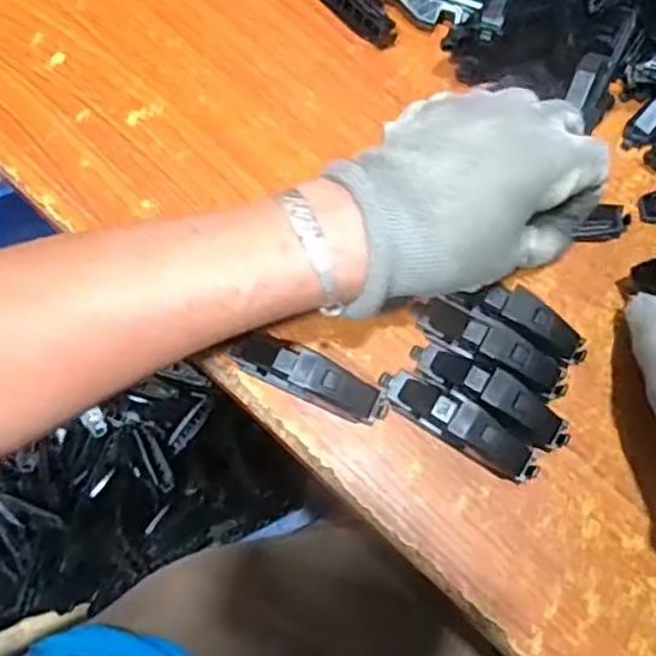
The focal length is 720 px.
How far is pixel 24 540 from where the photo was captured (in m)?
0.751

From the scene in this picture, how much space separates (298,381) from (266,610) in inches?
6.08

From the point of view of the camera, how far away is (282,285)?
0.287 m

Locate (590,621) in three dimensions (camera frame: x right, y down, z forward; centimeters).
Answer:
(11.8, 13.1, 32.1)

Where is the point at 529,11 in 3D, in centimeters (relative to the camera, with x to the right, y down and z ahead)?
(11.0, -17.3, 38.5)

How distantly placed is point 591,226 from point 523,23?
0.120 meters

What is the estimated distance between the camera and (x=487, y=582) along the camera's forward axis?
1.066ft

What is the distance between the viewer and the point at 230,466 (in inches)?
31.29

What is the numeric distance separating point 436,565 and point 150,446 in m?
0.516

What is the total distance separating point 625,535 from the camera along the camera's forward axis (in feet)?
1.086

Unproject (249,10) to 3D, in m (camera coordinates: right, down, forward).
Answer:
(-0.045, -0.184, 0.416)

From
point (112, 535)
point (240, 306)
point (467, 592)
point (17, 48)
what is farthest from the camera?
point (112, 535)

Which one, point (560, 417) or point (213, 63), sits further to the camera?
point (213, 63)

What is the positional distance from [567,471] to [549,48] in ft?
0.745

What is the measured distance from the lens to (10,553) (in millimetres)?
748

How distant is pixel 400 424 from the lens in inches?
13.61

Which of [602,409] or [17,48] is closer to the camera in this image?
[602,409]

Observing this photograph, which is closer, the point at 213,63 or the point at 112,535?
the point at 213,63

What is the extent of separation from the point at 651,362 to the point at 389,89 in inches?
8.13

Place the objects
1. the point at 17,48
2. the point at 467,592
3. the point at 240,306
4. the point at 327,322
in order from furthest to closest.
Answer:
the point at 17,48 > the point at 327,322 > the point at 467,592 > the point at 240,306

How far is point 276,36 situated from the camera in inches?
16.17

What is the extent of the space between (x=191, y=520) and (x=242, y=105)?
50.1 cm

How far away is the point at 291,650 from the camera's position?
39.6 cm
